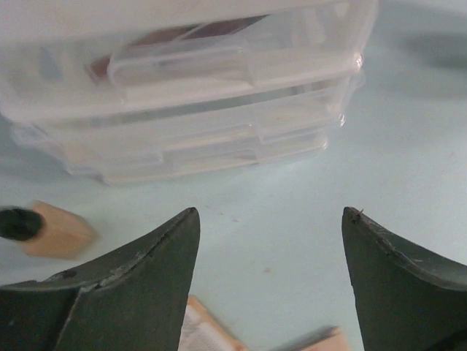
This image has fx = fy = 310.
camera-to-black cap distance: 215 mm
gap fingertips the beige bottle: 195 mm
